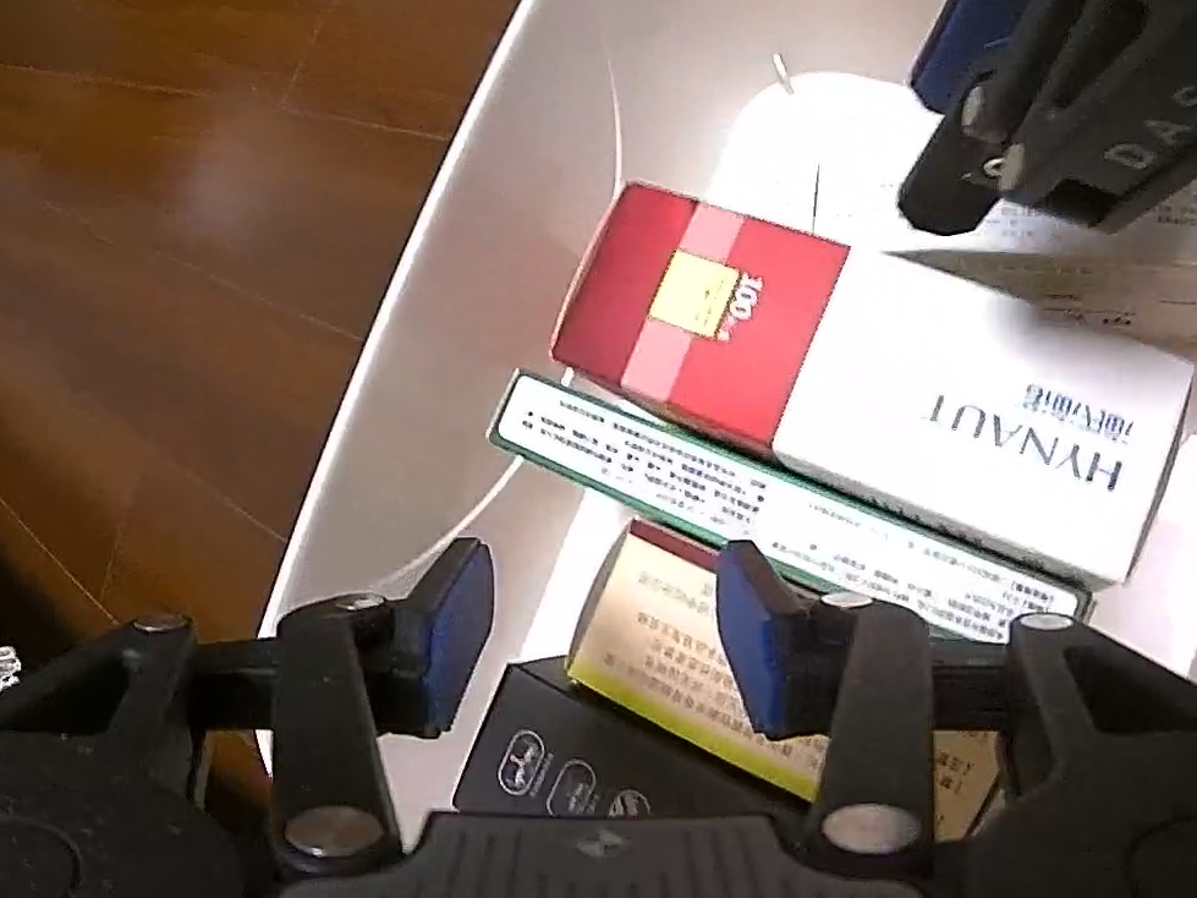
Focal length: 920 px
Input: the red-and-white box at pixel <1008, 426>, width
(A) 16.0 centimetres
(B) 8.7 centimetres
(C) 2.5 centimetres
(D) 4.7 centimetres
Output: (D)
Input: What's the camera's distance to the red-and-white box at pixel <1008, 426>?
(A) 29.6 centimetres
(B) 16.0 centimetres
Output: (B)
